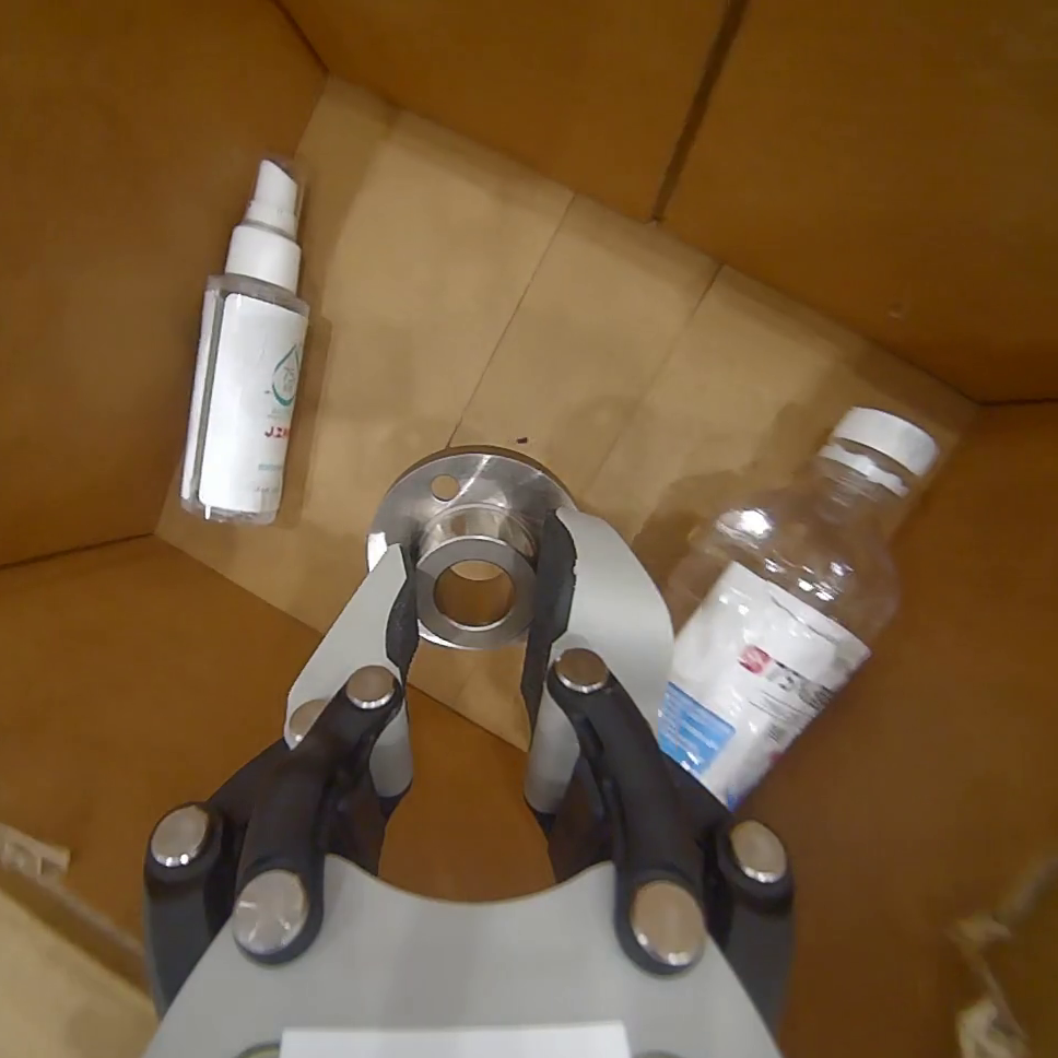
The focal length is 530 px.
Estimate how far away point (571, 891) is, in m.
0.06
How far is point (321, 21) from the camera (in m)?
0.16
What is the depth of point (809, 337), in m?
0.20
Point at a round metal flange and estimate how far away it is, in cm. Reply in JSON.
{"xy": [470, 547], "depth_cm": 12.9}
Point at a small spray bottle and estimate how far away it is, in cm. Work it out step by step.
Pixel: (249, 406)
Endpoints: (228, 523), (276, 160)
Apparent span = sqrt((276 - 228)^2 + (523 - 160)^2) = 366 px
True span ≈ 13.9 cm
Distance from the camera = focal length * true span / apparent span = 530 * 13.9 / 366 = 20.1 cm
